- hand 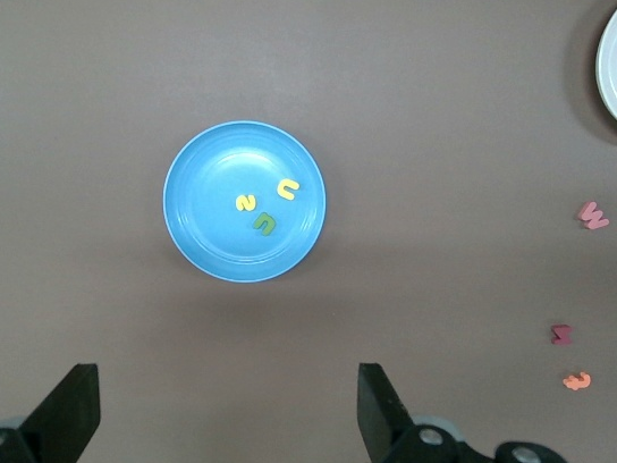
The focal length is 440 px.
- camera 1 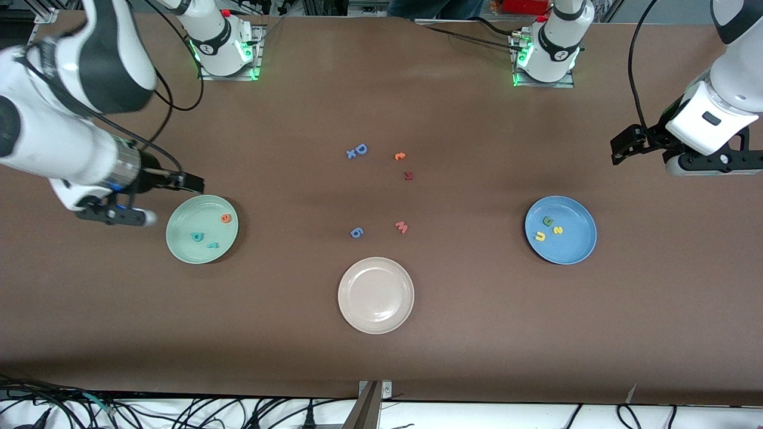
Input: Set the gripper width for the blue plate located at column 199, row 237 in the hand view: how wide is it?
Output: 198 millimetres
